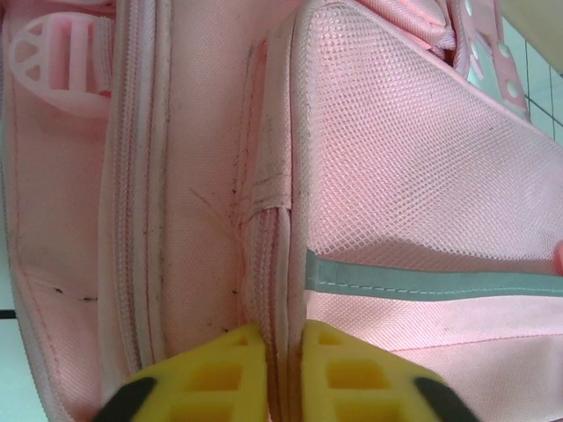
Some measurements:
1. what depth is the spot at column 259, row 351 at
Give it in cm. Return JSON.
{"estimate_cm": 7.5}
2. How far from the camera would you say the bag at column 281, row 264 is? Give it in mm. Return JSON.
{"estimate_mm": 84}
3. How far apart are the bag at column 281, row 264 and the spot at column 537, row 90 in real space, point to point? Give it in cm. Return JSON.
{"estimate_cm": 64.5}
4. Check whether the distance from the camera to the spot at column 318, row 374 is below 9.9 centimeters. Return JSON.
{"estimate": true}
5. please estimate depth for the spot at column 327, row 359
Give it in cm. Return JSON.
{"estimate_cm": 7.1}
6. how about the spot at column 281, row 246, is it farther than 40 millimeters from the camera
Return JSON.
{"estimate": true}
